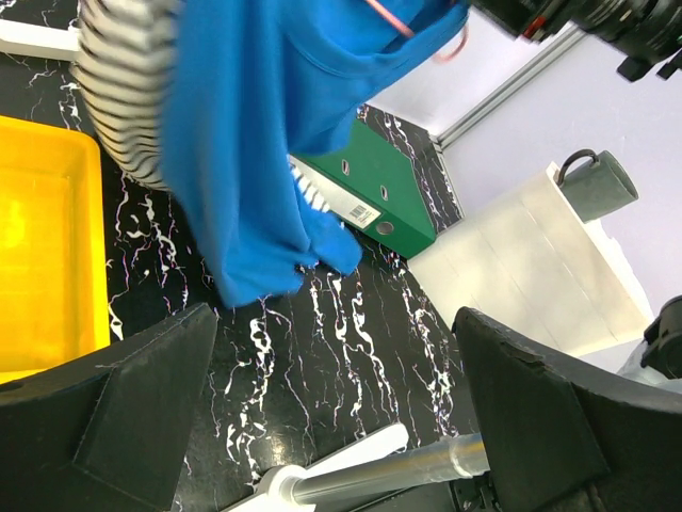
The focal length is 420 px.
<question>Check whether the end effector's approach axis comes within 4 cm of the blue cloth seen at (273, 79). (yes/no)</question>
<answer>No.</answer>
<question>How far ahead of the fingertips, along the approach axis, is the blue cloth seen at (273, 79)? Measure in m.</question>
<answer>0.226</answer>
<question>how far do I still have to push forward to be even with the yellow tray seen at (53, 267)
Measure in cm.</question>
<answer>16.9</answer>
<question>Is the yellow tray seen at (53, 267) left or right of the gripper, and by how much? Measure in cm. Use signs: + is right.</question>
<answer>-27.9</answer>
